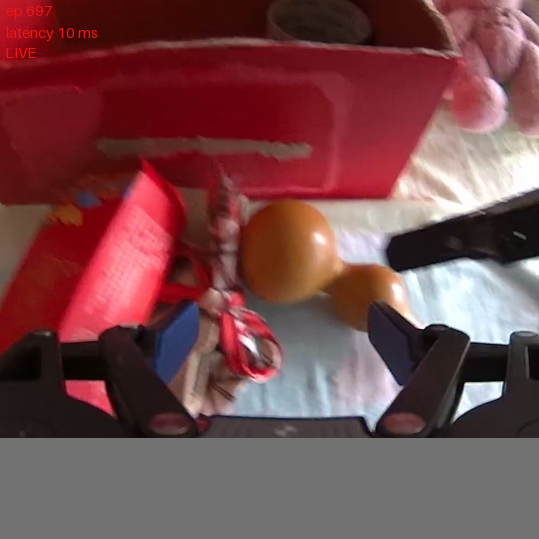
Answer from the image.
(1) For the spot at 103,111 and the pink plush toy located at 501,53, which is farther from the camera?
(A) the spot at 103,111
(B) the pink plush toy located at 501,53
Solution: B
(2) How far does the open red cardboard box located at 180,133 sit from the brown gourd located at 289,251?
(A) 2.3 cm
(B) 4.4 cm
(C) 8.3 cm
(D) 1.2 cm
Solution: C
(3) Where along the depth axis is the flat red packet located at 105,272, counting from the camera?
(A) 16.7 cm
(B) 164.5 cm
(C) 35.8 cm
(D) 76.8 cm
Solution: A
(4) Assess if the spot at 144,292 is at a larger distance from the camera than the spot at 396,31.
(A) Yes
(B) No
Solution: B
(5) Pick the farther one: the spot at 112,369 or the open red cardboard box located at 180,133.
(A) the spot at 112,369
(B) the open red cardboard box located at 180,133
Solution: B
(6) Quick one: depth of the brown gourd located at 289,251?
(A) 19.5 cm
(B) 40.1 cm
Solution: A
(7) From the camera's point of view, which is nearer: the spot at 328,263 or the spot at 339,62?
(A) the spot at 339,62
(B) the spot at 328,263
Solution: A
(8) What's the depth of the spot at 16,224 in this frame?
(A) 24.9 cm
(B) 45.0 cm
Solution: A
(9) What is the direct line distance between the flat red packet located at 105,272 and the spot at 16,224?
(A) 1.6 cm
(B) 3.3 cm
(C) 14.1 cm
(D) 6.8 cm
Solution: C
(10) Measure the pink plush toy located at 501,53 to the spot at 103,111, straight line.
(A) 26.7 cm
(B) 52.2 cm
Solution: A
